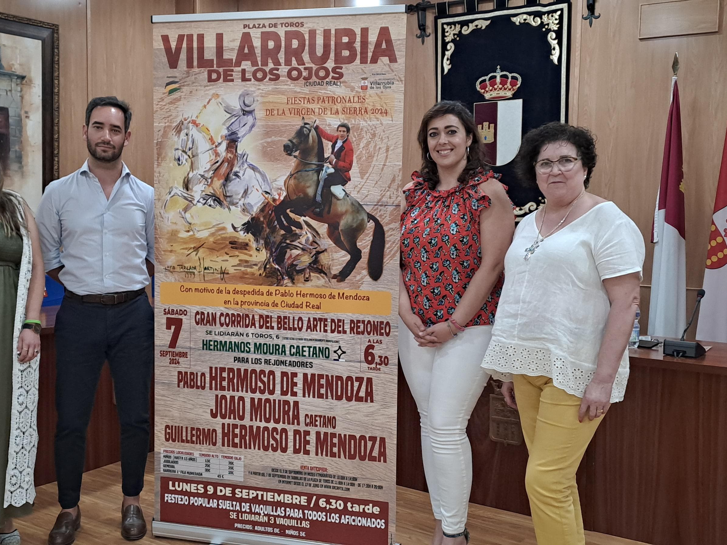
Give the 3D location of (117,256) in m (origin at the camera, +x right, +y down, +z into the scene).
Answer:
(-0.90, -0.06, 2.66)

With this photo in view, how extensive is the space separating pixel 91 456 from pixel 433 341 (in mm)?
2004

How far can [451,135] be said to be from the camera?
7.95 feet

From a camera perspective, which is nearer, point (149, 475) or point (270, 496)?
point (270, 496)

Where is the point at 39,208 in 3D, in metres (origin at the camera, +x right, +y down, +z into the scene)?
(-1.21, -0.24, 2.71)

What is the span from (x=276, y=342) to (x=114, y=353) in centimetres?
64

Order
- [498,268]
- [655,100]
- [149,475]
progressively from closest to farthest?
1. [498,268]
2. [149,475]
3. [655,100]

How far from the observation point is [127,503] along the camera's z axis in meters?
2.80

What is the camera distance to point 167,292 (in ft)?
8.68

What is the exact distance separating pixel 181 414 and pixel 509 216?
135 centimetres

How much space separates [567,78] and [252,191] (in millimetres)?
2884

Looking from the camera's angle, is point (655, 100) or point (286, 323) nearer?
point (286, 323)

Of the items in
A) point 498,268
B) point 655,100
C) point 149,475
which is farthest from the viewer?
point 655,100

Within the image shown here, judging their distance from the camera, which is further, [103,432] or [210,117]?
[103,432]

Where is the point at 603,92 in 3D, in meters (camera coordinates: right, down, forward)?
(1.51, -1.14, 4.73)

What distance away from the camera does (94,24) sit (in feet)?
17.4

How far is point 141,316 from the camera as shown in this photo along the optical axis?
2.72 meters

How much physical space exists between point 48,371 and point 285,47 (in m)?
1.86

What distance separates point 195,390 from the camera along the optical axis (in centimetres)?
264

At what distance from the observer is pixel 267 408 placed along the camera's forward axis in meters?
2.58

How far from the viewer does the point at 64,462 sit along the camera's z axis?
106 inches

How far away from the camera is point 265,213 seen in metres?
2.55

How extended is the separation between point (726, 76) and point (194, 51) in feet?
10.7
